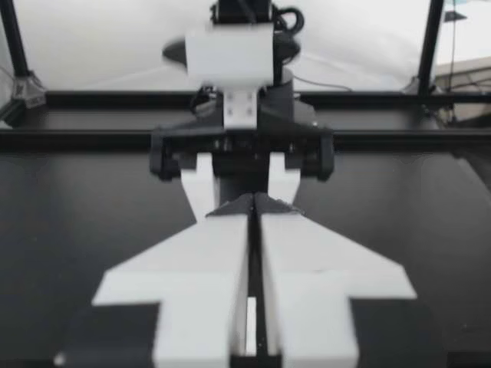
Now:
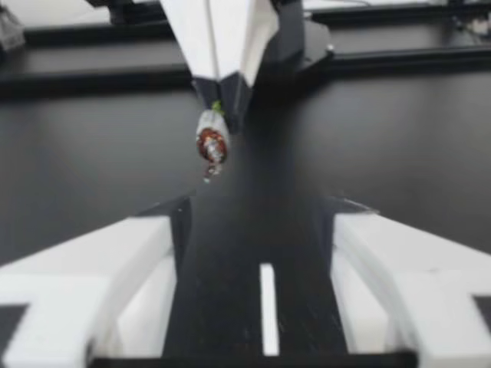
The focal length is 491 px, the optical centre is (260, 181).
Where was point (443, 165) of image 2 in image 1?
[409, 227]
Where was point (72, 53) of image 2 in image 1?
[87, 115]
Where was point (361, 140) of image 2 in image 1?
[341, 203]
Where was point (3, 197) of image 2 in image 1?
[23, 235]
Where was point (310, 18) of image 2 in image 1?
[299, 99]
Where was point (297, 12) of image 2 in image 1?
[288, 93]
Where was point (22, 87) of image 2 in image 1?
[42, 141]
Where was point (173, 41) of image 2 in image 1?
[178, 110]
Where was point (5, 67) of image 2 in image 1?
[26, 123]
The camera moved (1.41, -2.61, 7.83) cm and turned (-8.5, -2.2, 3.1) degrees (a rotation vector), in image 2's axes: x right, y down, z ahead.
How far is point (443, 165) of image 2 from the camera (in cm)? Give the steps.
Match in image 1: (409, 227)
Lens distortion: small
Corrected for the turn = (409, 227) rotated by (8.5, 2.2, -3.1) degrees = (430, 145)
Parallax in y = 145 − 165 = -20 px
Pixels from centre = 145 − 181 = -36 px
Depth = (focal length × move down − pixels from centre × move ahead) ÷ parallax = (491 × (-2.61) − (-36) × 7.83) ÷ (-20) = (-1281.51 − (-281.88)) ÷ (-20) = -999.63 ÷ (-20) = 50.0 cm
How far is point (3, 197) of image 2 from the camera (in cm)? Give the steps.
Match in image 1: (23, 235)
Lens distortion: small
Corrected for the turn = (23, 235) rotated by (8.5, 2.2, -3.1) degrees = (49, 174)
Parallax in x = 49 − 3 = 46 px
Pixels from centre = 49 − 260 = -211 px
Depth = (focal length × move right − pixels from centre × move ahead) ÷ parallax = (491 × 1.41 − (-211) × 7.83) ÷ 46 = (692.31 − (-1652.13)) ÷ 46 = 2344.44 ÷ 46 = 51.0 cm
